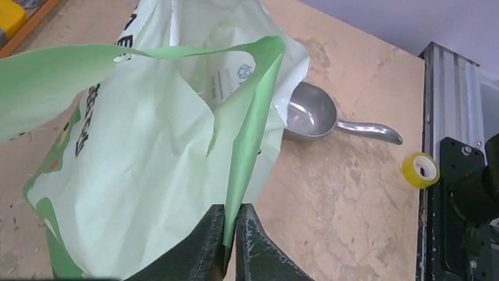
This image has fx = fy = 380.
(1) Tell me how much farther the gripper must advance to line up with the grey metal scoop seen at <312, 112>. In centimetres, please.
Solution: 29.6 centimeters
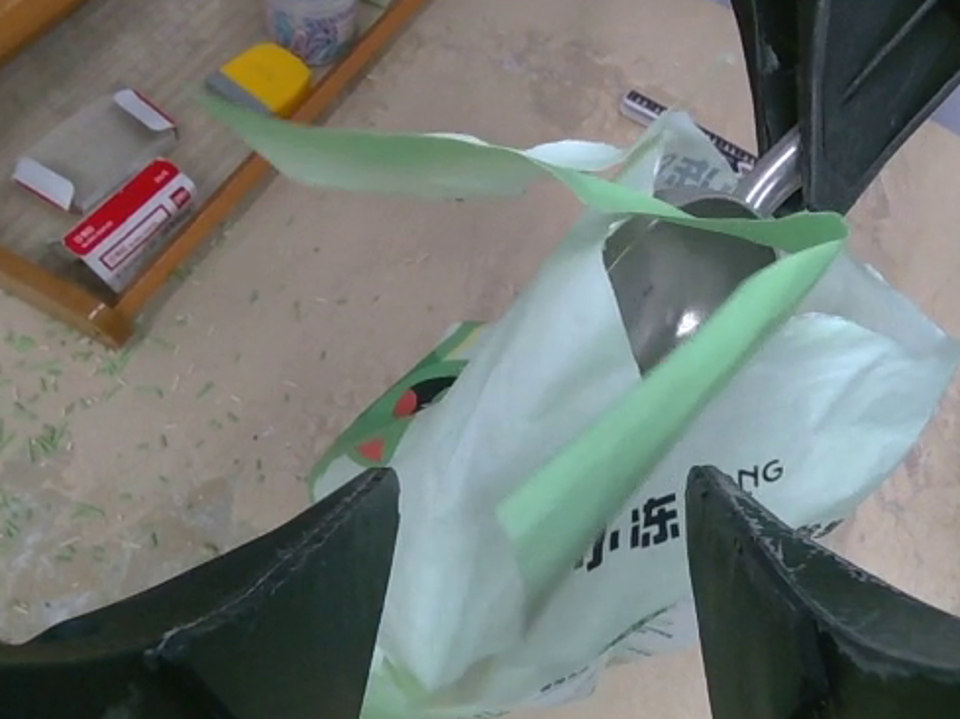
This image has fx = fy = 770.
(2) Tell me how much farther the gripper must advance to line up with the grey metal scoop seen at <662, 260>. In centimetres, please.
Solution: 6.3 centimeters
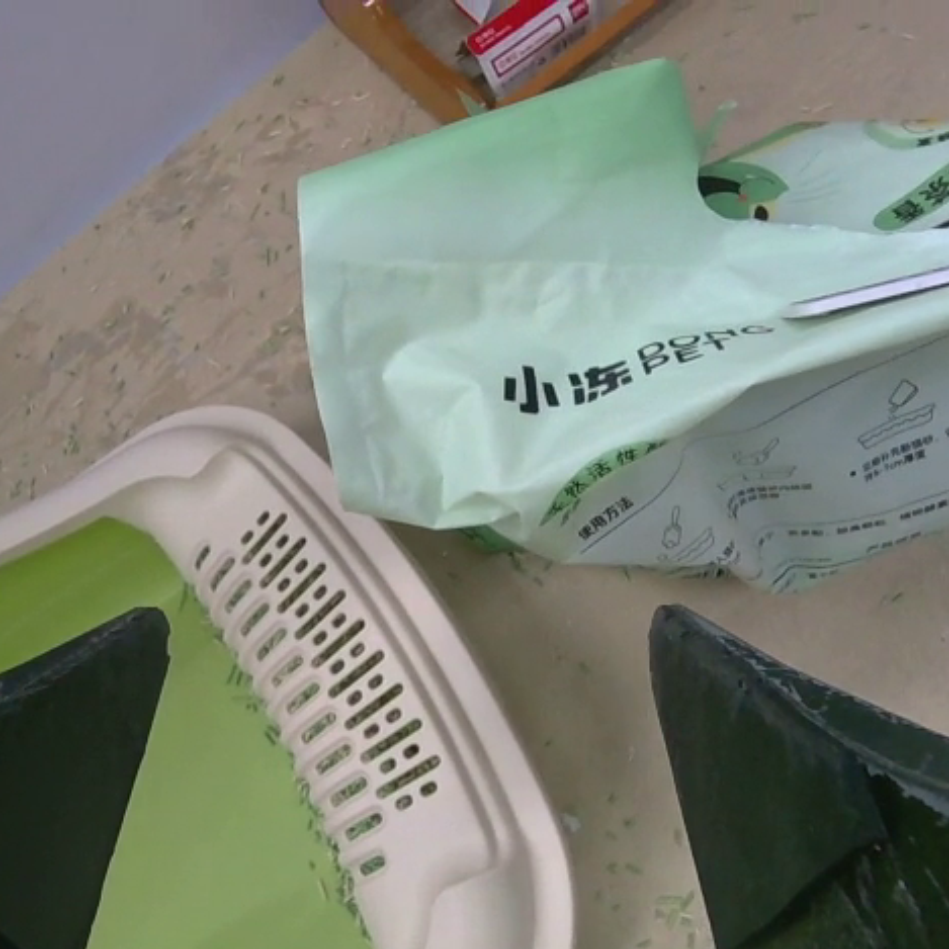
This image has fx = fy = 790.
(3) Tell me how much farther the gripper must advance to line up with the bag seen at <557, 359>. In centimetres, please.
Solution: 7.6 centimeters
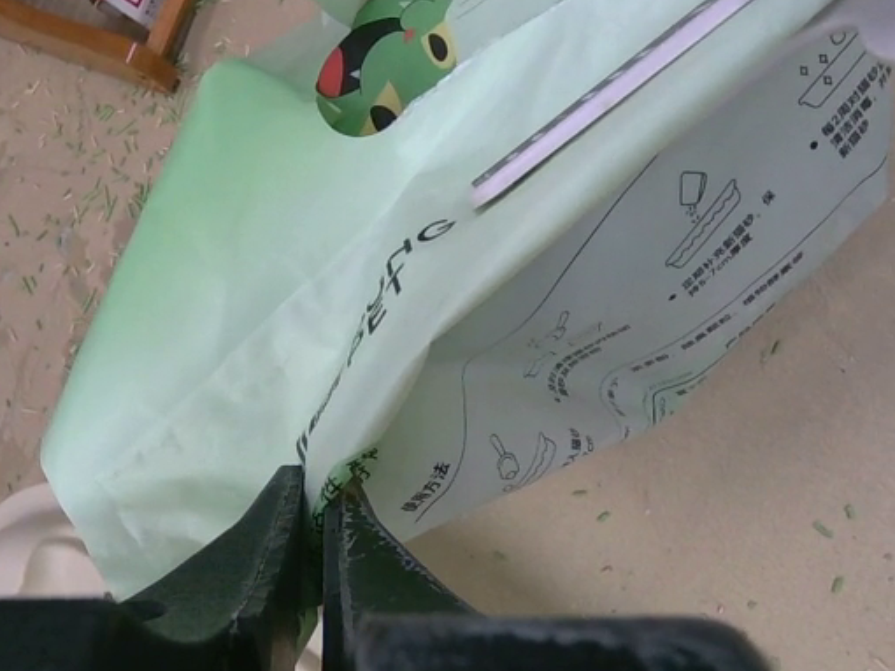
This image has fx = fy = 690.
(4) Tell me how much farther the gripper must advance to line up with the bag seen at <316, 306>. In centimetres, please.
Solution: 2.0 centimeters
